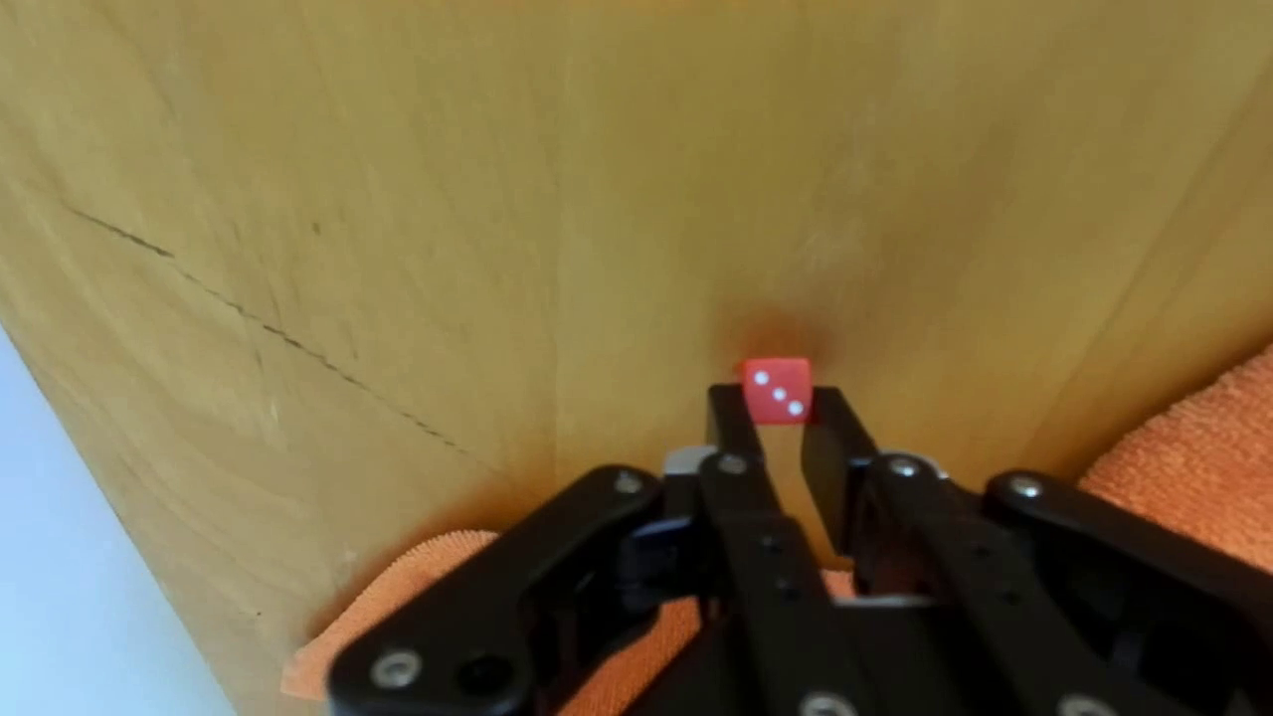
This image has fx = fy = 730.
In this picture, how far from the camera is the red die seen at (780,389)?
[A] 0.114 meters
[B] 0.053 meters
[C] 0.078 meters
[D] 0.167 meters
D
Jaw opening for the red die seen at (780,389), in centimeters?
1.6 centimeters
